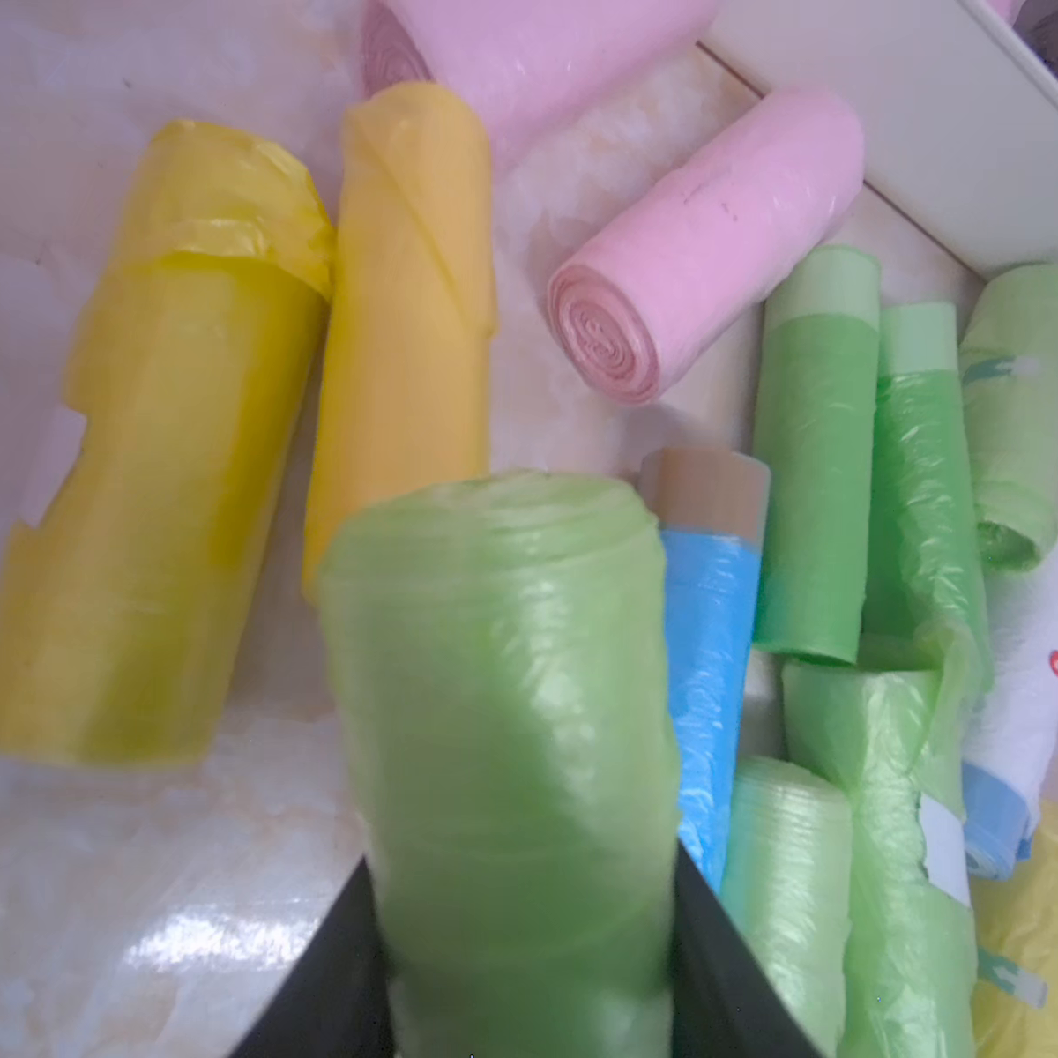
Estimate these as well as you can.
1. When the pale green roll near (1031,324) is the comparison point, does the yellow roll near (108,648) sit farther from the camera or closer to it?
closer
2. Across the image, toward the yellow roll near (108,648), which way does the pale green roll near (1031,324) need to go? Left or right?
left
3. To head to the yellow roll near (108,648), should the pale green roll near (1031,324) move down or up in the image?
down
